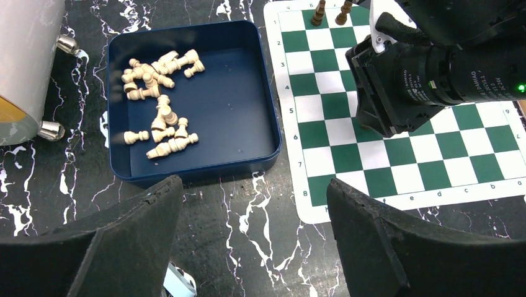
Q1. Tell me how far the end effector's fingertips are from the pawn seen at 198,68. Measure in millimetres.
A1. Around 261 mm to the pawn seen at 198,68.

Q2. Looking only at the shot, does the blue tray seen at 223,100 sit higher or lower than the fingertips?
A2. The blue tray seen at 223,100 is higher in the shot.

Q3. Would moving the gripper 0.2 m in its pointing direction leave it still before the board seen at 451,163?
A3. no

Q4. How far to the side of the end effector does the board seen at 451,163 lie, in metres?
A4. Something like 0.258 m right.

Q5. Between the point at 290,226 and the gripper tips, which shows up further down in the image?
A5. The point at 290,226 is further down in the image.

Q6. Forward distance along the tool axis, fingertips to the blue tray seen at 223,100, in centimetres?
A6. Approx. 20.2 cm.

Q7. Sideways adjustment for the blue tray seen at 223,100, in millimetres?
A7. Roughly 44 mm left.

